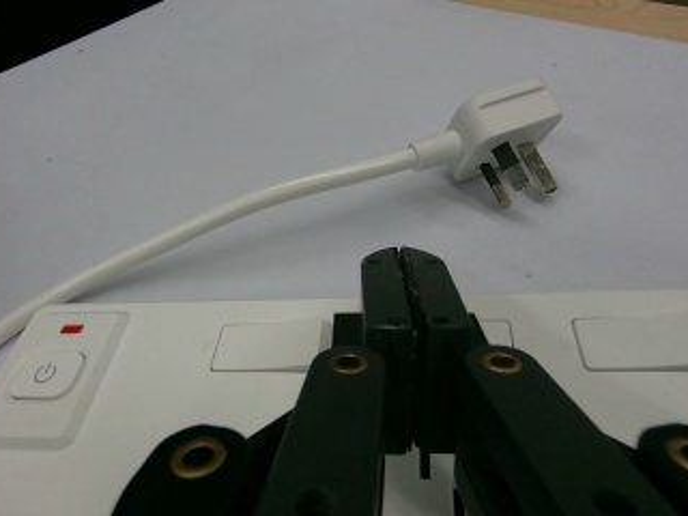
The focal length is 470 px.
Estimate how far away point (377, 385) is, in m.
0.06
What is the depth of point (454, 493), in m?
0.08
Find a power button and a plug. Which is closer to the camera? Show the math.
Power button: pixel (50, 370), depth: about 11.9 cm
Plug: pixel (506, 119), depth: about 15.6 cm
Depths: 11.9 < 15.6
Answer: power button
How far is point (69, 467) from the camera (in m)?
0.10
